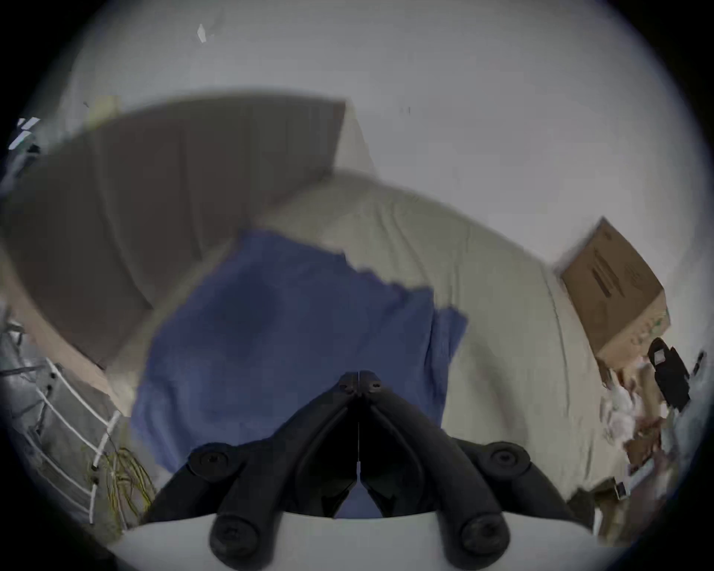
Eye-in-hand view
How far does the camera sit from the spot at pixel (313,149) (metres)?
The camera is 0.644 metres from the spot at pixel (313,149).
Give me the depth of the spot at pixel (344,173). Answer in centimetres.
The depth is 92.0 centimetres.
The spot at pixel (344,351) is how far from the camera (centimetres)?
The camera is 33.4 centimetres from the spot at pixel (344,351).
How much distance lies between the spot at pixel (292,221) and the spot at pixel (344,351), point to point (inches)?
Straight line: 15.3 inches.
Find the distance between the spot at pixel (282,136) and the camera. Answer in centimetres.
The spot at pixel (282,136) sits about 45.4 centimetres away.
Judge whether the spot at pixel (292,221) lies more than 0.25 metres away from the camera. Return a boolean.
true
